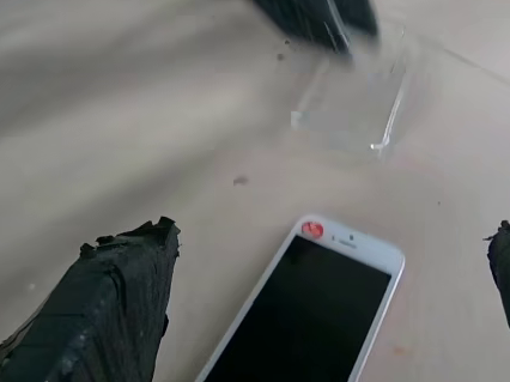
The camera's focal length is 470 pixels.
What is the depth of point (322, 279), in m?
0.214
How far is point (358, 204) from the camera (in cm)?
25.3
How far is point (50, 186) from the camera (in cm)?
24.8
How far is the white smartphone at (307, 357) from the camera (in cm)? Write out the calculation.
Real size ~ 5.5 cm
Opposite edges: (230, 325), (357, 378)
Size in pixels = sqrt((357 - 230)**2 + (378 - 325)**2) = 138 px
Depth = focal length * real size / size in pixels = 470 * 5.5 / 138 = 18.7 cm
